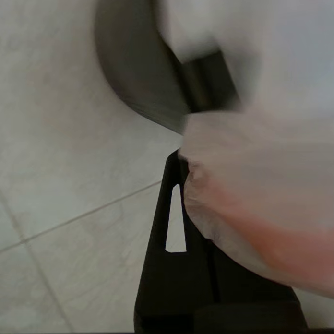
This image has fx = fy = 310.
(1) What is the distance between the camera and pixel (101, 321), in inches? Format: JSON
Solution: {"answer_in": 16.1}
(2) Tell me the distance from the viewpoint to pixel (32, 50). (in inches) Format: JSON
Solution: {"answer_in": 12.1}
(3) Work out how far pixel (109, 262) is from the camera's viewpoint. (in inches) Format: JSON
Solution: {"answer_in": 15.5}
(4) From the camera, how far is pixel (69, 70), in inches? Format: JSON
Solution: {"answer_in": 12.8}
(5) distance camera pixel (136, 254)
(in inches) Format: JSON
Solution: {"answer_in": 16.0}
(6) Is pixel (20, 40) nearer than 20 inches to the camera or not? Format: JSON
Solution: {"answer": true}
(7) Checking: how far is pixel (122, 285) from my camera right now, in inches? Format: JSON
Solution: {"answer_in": 16.1}
